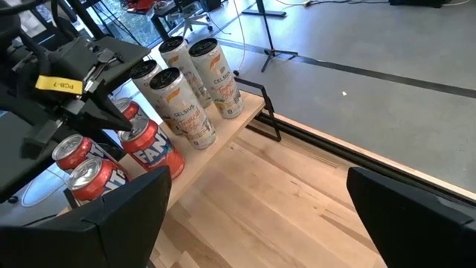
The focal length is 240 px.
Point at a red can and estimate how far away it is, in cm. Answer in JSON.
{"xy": [146, 142], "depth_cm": 37.1}
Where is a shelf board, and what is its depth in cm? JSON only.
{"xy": [228, 126], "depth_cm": 49.5}
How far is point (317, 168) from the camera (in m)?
0.536
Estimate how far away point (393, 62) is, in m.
1.902
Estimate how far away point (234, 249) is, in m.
0.477
